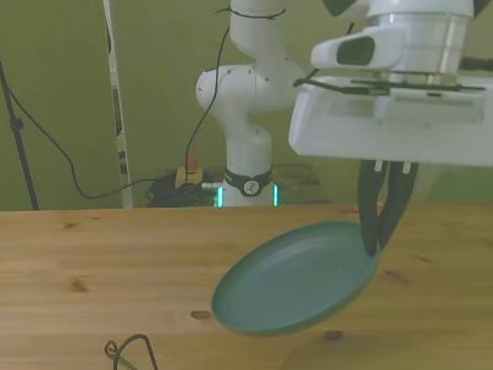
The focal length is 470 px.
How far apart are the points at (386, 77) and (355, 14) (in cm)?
10.3
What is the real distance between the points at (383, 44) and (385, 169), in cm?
11.5
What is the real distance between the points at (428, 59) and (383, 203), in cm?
14.0
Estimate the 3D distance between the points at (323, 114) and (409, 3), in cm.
10.7
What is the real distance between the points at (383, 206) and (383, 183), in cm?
2.7
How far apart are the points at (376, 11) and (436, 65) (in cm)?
7.7
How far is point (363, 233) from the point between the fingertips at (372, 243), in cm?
1.5
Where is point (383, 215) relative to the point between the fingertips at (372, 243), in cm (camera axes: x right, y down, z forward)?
0.3, -2.8, -1.8
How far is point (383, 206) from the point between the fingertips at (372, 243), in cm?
4.1
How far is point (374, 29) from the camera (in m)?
0.401
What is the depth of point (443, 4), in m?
0.381
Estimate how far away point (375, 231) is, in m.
0.479
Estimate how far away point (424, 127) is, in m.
0.437
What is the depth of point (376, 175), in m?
0.460
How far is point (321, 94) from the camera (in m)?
0.431
